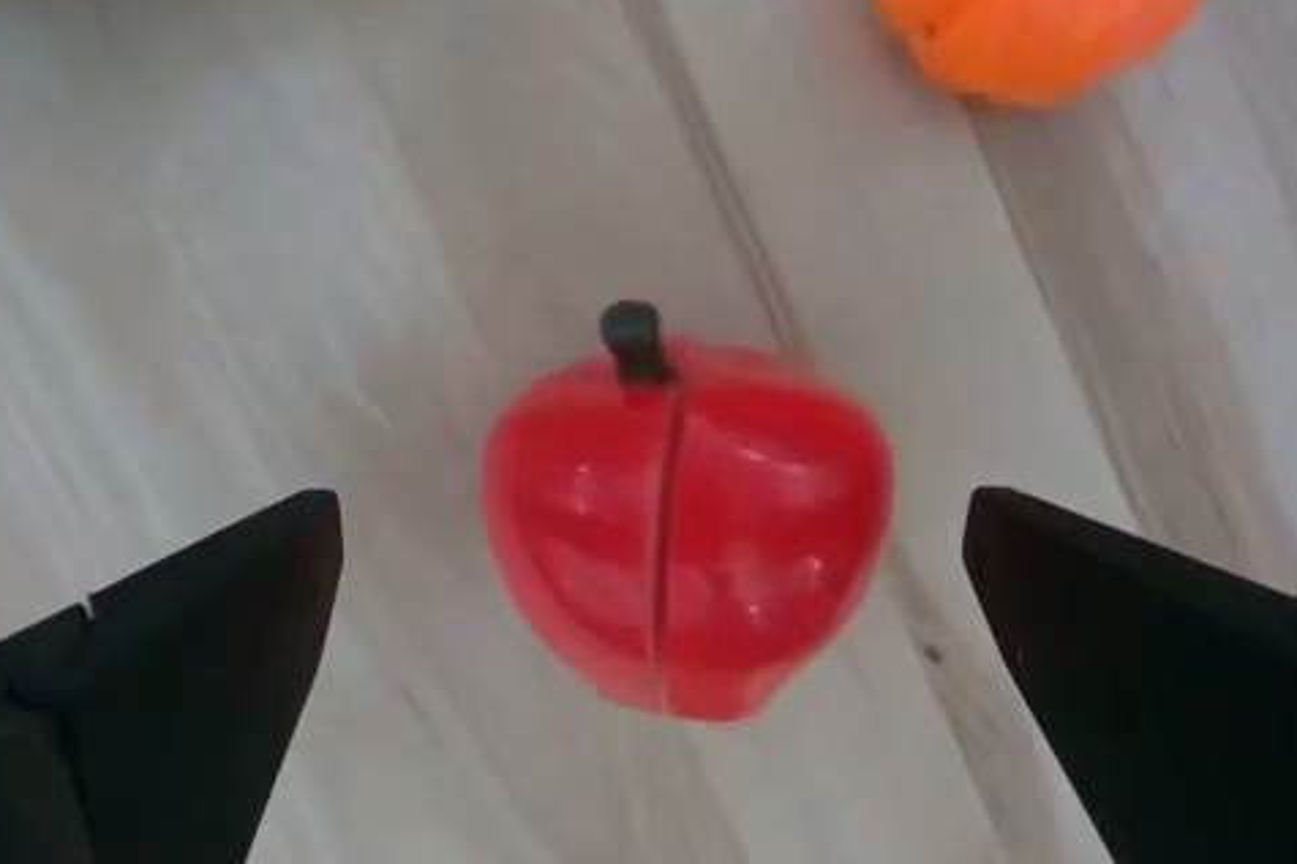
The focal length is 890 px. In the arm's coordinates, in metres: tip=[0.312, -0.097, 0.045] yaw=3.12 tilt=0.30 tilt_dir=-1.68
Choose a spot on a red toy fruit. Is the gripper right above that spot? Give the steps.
Red toy fruit: pixel (688, 470)
Spot straight below the gripper: (661, 531)
Offset right in the picture ≈ 0.003 m
Offset up in the picture ≈ 0.008 m
Picture right, in the arm's axes = (cos(yaw), sin(yaw)) = (cos(3.12), sin(3.12)) = (-1.000, 0.022)
Picture up, in the arm's axes = (-sin(yaw), cos(yaw)) = (-0.022, -1.000)
Move = offset right × picture right + offset up × picture up = 0.003 × (-1.000, 0.022) + 0.008 × (-0.022, -1.000) = (-0.003, -0.008) m
Target = tip + move = (0.312, -0.097) + (-0.003, -0.008) = (0.309, -0.105) m
Length of the move = √((-0.003)² + (-0.008)²) = 0.009 m
Lined up (within 0.02 m)? 0.009 < 0.02, so yes
